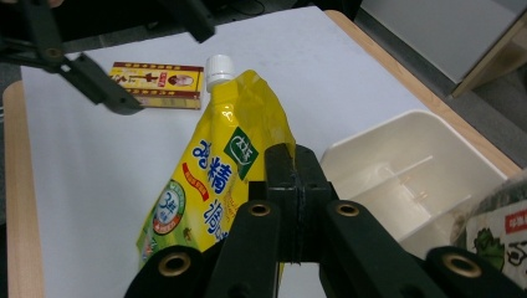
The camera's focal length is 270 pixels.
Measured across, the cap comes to 2cm.
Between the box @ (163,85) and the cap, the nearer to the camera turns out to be the cap.
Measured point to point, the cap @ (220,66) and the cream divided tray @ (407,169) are 19cm apart.
